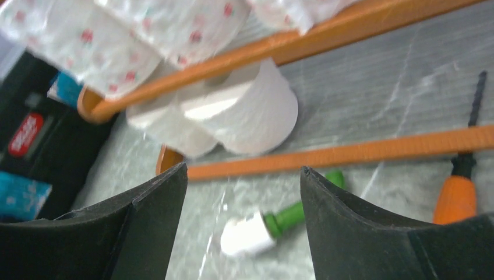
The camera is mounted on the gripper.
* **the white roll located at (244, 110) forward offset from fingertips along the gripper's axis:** 10.3cm
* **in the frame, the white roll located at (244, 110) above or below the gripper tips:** above
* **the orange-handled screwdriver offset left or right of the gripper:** right by 17.2cm
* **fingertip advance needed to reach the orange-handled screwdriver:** 1.1cm
